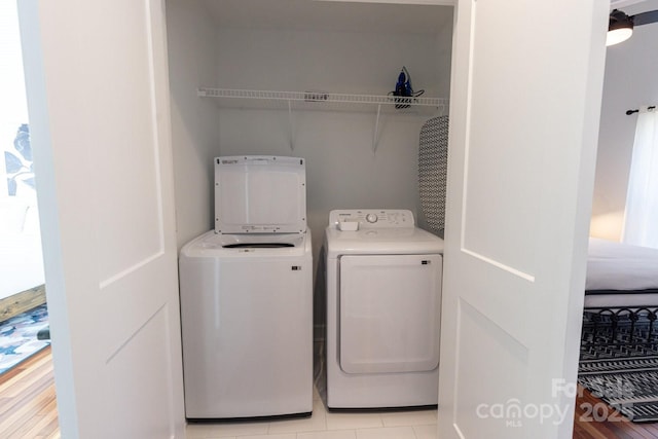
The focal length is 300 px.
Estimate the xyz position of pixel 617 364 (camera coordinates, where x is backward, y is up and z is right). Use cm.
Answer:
(-205, -99, 197)

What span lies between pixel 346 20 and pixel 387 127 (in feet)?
2.58

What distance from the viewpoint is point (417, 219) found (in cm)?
244

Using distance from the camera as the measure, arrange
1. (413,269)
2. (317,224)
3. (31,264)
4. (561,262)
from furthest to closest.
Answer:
(31,264) → (317,224) → (413,269) → (561,262)

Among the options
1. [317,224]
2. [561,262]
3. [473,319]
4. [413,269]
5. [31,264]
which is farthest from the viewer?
[31,264]

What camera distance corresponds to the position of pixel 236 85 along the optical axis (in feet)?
7.37

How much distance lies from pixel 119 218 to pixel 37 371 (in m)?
2.29

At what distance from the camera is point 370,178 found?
2.38 meters

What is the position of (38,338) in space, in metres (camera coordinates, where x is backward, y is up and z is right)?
(-2.38, -0.95, -2.30)

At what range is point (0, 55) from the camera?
2.45 meters

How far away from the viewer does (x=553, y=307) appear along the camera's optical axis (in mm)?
702

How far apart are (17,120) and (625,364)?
5.17 metres

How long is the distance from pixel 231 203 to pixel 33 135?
4.63ft

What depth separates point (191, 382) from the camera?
1.54 meters

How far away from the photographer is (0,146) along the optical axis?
263 cm

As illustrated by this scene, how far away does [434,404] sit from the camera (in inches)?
67.3

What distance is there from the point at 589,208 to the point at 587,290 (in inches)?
83.7

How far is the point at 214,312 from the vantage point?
1.49 metres

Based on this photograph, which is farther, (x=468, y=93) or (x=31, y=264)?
(x=31, y=264)

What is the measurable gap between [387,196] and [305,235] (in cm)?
83

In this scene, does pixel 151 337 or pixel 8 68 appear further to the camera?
pixel 8 68

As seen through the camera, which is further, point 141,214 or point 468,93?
point 468,93

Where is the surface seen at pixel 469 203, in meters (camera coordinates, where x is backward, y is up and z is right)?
(-1.08, 0.06, 0.50)
